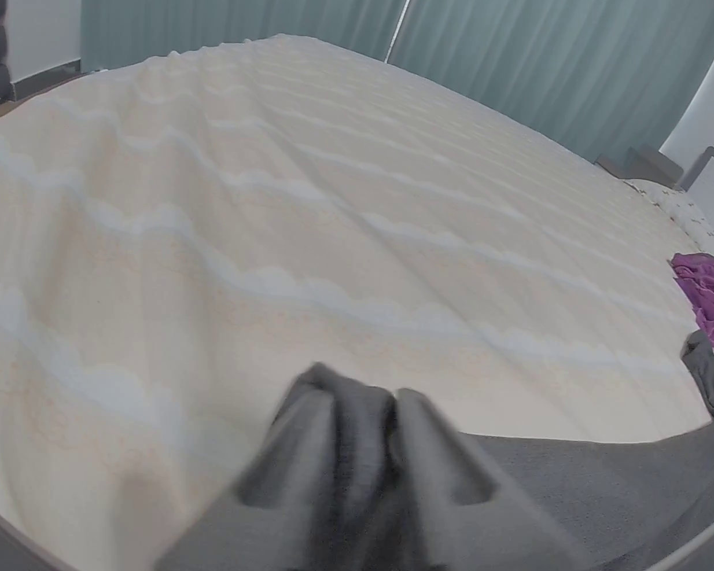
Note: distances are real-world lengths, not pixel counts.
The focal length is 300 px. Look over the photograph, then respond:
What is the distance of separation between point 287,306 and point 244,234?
0.05 meters

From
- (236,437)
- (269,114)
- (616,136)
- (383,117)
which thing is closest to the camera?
(236,437)

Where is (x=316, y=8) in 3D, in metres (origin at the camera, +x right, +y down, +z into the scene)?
(-0.184, -1.156, 0.941)

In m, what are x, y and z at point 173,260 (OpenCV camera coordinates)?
(-0.085, -0.010, 0.126)

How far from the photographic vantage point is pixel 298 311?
13.3 cm

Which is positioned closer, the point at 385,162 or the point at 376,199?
the point at 376,199

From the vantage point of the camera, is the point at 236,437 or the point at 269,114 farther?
the point at 269,114

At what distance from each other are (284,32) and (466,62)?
2.722 ft

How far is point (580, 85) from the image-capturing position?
1.05 metres

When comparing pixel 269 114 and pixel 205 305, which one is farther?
pixel 269 114

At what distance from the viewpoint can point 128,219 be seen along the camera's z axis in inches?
5.11

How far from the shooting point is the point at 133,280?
11.3 cm

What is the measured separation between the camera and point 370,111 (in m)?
0.36

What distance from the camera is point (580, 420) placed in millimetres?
135

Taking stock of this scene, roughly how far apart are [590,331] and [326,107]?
0.35 metres

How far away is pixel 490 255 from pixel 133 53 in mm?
1936

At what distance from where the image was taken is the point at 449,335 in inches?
5.86

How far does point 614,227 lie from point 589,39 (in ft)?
4.20

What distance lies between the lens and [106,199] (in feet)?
0.43

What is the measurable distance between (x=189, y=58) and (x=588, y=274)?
55.9 centimetres

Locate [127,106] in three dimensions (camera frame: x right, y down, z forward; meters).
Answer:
(-0.198, -0.144, 0.189)

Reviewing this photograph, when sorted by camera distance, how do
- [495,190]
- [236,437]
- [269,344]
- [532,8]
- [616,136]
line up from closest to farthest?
1. [236,437]
2. [269,344]
3. [495,190]
4. [532,8]
5. [616,136]

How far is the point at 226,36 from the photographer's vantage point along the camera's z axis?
3.389 feet
